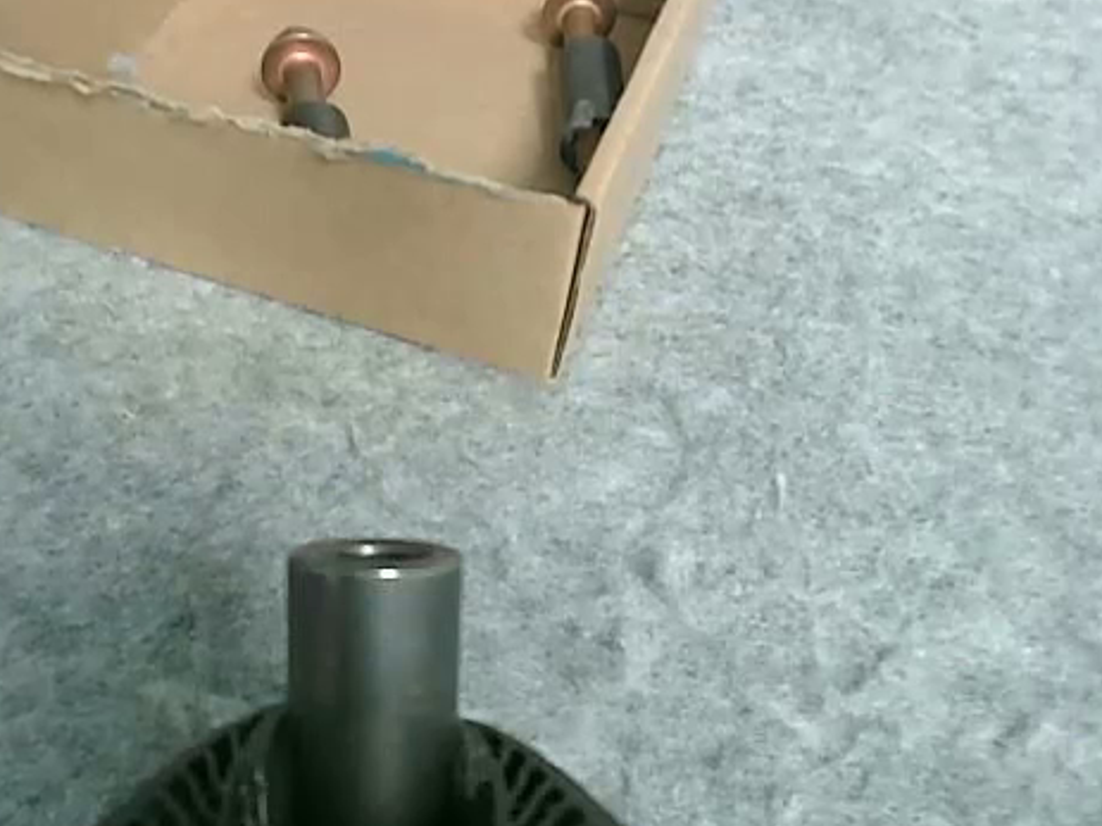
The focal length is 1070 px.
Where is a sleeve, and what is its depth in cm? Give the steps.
Location: (377, 655)
Opposite edges: (293, 716), (457, 719)
Apparent span = √((457 - 293)² + (719 - 716)²) = 164 px
True span ≈ 1.8 cm
Distance from the camera = focal length × true span / apparent span = 1070 × 1.8 / 164 = 11.7 cm
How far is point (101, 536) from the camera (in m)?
0.211
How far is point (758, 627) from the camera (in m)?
0.206
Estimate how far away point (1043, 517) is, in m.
0.224
